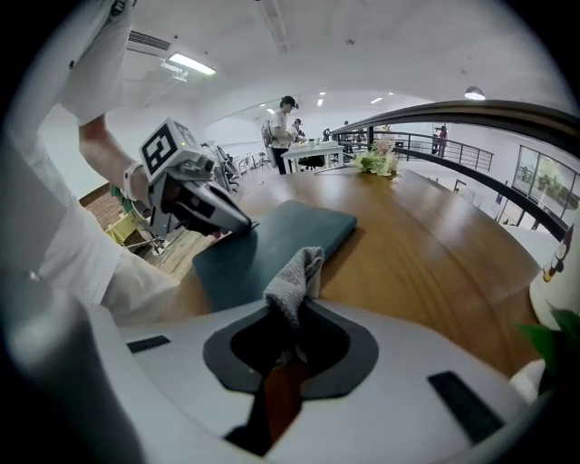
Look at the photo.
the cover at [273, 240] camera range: 18.2cm
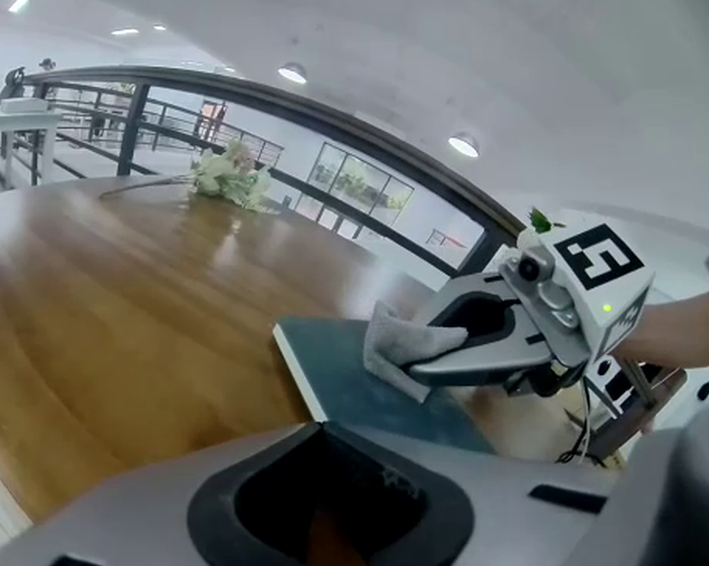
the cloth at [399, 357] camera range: 15.3cm
